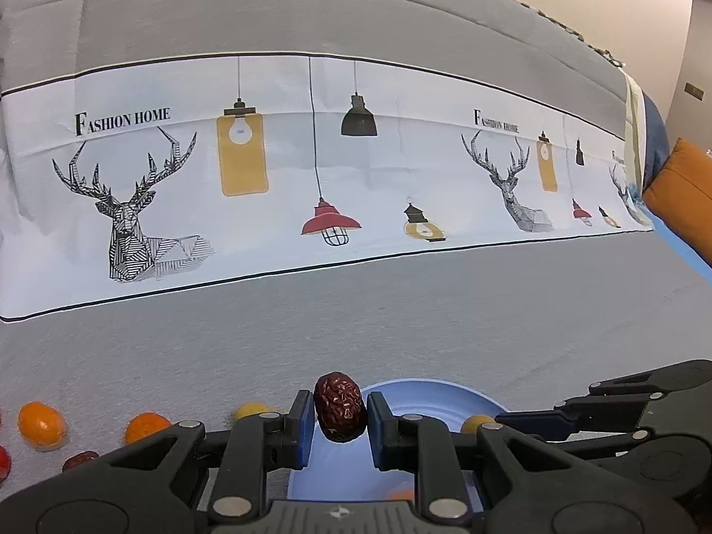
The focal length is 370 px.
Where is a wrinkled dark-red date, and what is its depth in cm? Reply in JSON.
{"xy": [341, 413], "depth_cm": 14.5}
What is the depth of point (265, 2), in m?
0.362
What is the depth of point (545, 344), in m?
0.380
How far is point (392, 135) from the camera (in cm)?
50.4
